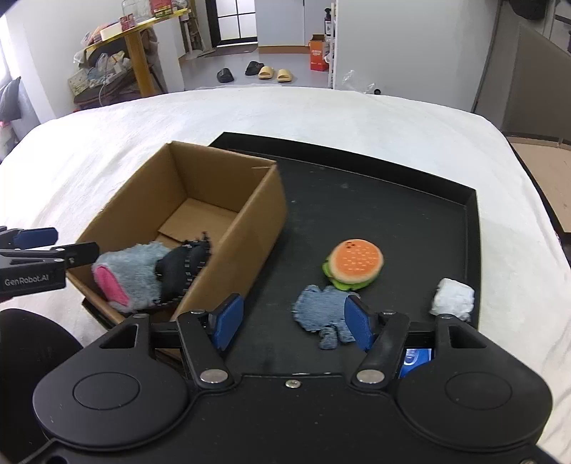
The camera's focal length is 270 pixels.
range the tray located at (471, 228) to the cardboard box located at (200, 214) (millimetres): 358
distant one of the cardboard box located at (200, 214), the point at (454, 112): point at (454, 112)
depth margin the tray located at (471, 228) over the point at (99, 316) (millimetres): 66
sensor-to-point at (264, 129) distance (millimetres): 488
